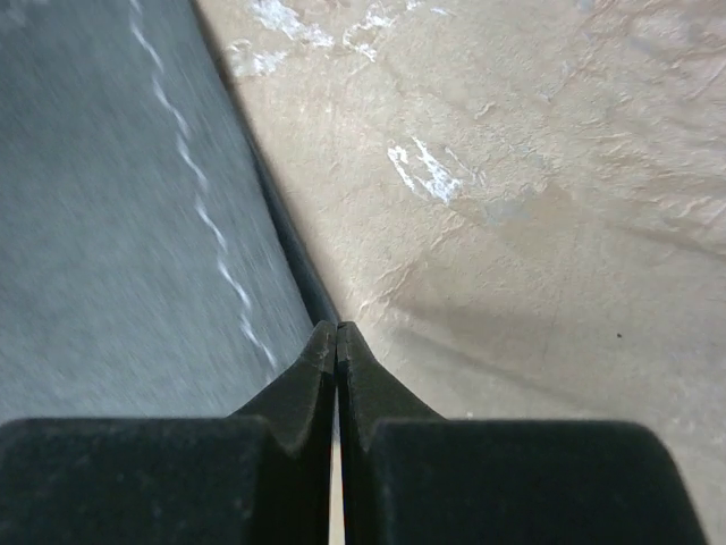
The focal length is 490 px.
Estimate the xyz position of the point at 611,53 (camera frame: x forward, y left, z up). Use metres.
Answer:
(0.126, -0.062, 0.055)

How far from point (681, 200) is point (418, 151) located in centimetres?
7.1

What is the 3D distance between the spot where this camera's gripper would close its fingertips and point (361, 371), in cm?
4.9

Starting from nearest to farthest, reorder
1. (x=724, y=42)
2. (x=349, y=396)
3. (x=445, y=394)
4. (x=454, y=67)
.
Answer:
1. (x=349, y=396)
2. (x=724, y=42)
3. (x=454, y=67)
4. (x=445, y=394)

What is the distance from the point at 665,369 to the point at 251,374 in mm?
141

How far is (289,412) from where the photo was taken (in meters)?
0.08

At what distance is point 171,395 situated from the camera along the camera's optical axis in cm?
21.5

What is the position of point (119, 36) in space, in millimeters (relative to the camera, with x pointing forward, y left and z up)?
(179, 91, 88)

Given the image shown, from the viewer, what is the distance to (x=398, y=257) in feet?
0.53

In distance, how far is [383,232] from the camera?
162mm

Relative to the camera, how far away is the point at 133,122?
7.35 inches

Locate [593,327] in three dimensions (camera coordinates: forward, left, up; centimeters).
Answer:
(14.4, -6.6, -1.6)

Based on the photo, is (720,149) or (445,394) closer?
(720,149)

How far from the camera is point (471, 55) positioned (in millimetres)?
139

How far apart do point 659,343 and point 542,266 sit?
3.7 cm

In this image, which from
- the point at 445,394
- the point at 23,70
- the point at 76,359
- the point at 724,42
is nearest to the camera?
the point at 724,42

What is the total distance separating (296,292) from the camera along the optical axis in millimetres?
177

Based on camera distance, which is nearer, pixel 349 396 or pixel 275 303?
pixel 349 396

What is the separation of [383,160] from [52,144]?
5.92 inches

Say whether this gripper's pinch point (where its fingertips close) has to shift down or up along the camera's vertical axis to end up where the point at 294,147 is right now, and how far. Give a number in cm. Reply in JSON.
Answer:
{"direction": "up", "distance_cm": 6.0}

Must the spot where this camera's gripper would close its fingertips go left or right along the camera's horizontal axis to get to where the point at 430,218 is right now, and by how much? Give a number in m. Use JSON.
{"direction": "right", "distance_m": 0.029}

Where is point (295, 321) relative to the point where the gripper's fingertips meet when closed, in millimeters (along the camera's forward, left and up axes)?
(30, 17, 0)

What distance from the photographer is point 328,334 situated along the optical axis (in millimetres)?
130

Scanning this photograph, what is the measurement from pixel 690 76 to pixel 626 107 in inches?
0.56

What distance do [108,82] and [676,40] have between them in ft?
0.61

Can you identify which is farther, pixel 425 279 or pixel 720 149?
pixel 425 279

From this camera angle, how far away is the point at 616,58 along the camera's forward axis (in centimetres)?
12.6
